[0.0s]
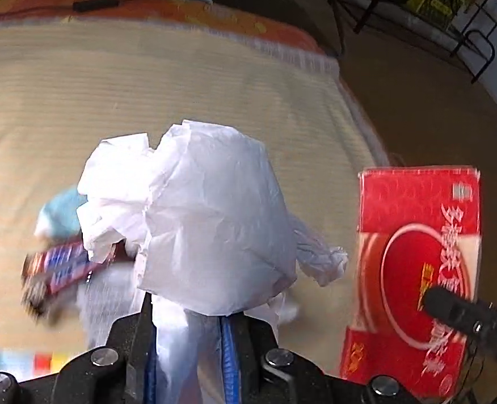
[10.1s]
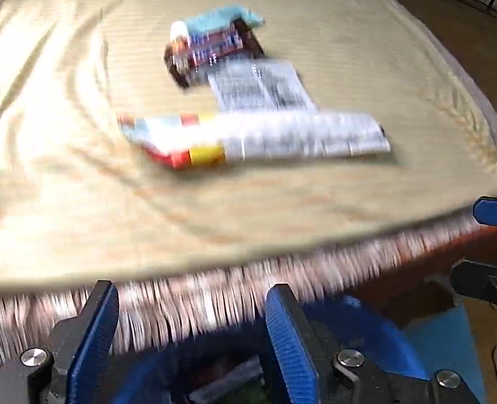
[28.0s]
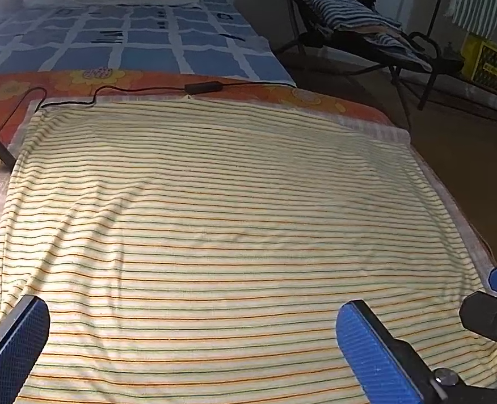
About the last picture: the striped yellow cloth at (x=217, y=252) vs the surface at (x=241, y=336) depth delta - 6 cm
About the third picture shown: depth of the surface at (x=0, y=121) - 41 cm
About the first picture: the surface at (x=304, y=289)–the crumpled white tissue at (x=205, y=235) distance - 24 cm
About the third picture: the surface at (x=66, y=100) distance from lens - 45 cm
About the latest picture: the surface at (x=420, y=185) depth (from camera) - 52 cm
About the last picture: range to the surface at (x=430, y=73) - 111 cm
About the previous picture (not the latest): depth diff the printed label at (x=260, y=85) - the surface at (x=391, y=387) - 20 cm
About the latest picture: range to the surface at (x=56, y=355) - 21 cm
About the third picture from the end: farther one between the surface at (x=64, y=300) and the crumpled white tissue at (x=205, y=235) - the surface at (x=64, y=300)
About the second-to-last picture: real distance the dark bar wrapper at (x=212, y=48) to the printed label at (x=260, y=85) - 5 cm
